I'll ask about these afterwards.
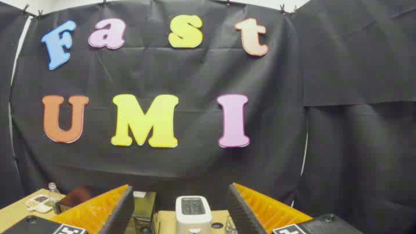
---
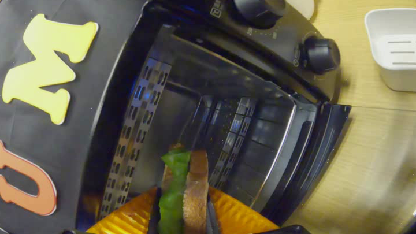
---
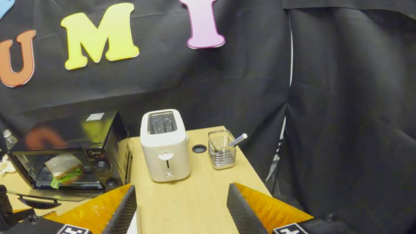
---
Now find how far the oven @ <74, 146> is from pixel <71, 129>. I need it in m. 0.115
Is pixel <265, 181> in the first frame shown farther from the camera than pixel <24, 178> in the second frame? yes
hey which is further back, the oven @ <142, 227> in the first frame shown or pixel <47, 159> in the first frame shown pixel <47, 159> in the first frame shown
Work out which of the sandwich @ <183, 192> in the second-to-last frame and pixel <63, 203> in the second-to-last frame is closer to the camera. sandwich @ <183, 192> in the second-to-last frame
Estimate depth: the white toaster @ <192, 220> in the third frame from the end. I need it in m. 0.494
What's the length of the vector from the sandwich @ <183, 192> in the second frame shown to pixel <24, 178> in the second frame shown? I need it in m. 0.693
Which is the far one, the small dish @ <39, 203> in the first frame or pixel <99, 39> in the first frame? pixel <99, 39> in the first frame
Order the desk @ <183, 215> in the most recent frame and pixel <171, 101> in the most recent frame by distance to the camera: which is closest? desk @ <183, 215> in the most recent frame
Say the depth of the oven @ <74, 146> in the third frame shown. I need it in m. 0.335
